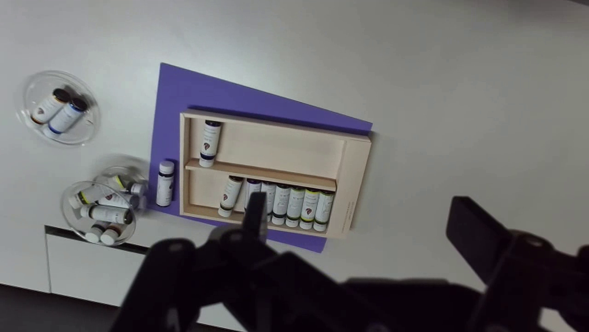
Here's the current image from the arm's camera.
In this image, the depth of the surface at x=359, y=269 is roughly 641 mm.
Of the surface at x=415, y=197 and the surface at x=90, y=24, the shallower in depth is the surface at x=90, y=24.
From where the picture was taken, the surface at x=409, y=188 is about 564 mm away.
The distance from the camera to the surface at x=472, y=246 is 139 mm.
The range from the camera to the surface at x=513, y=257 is 98 mm.
